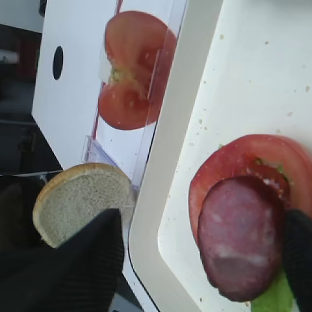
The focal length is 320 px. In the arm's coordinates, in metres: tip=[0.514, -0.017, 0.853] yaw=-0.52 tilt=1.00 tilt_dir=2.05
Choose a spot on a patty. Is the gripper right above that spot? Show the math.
Patty: at (241, 236)
Going straight down, the gripper lands at: (263, 226)
Gap right in the image ≈ -0.011 m
Gap up in the image ≈ -0.006 m
Image right, in the arm's axes = (cos(yaw), sin(yaw)) = (cos(-0.52), sin(-0.52)) = (0.868, -0.497)
Image up, in the arm's axes = (-sin(yaw), cos(yaw)) = (0.497, 0.868)
Move = gap right × image right + gap up × image up = -0.011 × (0.868, -0.497) + (-0.006) × (0.497, 0.868) = (-0.013, 0.000) m
Target = tip + move = (0.514, -0.017) + (-0.013, 0.000) = (0.501, -0.017) m
Distance to move = √((-0.013)² + 0.000²) = 0.013 m
Lined up (within 0.02 m)? 0.013 < 0.02, so yes
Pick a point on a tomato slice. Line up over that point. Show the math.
Tomato slice: at (280, 168)
Going straight down, the gripper lands at: (263, 226)
Gap right in the image ≈ -0.005 m (as if seen from straight overhead; perspective puts the point's pixel right of the landing spot)
Gap up in the image ≈ 0.026 m
Image right, in the arm's axes = (cos(yaw), sin(yaw)) = (cos(-0.52), sin(-0.52)) = (0.868, -0.497)
Image up, in the arm's axes = (-sin(yaw), cos(yaw)) = (0.497, 0.868)
Move = gap right × image right + gap up × image up = -0.005 × (0.868, -0.497) + 0.026 × (0.497, 0.868) = (0.009, 0.025) m
Target = tip + move = (0.514, -0.017) + (0.009, 0.025) = (0.523, 0.008) m
Distance to move = √(0.009² + 0.025²) = 0.027 m
Lined up before moving (within 0.02 m)? 0.027 ≥ 0.02, so no
